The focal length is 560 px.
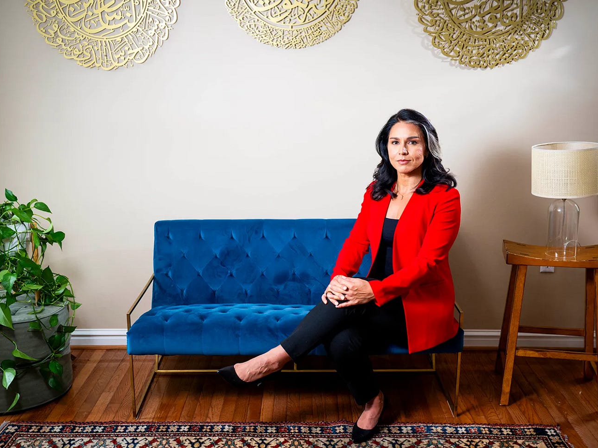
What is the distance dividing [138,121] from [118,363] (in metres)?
1.36

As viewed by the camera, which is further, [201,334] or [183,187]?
[183,187]

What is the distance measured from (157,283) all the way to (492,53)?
218 cm

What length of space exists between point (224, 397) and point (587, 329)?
6.09ft

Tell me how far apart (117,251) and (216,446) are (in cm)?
142

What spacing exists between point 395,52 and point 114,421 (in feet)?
7.62

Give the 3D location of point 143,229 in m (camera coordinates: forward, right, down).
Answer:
(3.24, -0.90, 0.03)

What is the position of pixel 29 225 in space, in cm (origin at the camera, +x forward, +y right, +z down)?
(287, -138, 1)

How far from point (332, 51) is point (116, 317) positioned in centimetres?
199

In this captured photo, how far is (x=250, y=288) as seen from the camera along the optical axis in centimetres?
296

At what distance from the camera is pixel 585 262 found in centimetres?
251

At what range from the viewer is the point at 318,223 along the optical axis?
2.98 m

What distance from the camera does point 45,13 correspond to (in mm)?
3025

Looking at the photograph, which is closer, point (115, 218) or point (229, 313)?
point (229, 313)

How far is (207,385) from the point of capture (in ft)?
9.35

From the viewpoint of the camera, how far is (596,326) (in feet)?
8.21

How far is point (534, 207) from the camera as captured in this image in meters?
3.15

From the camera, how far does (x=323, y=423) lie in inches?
96.5

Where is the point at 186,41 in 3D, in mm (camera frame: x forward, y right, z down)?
(3037, -611, -996)

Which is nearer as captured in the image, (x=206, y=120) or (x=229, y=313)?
(x=229, y=313)

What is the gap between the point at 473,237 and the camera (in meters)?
3.20
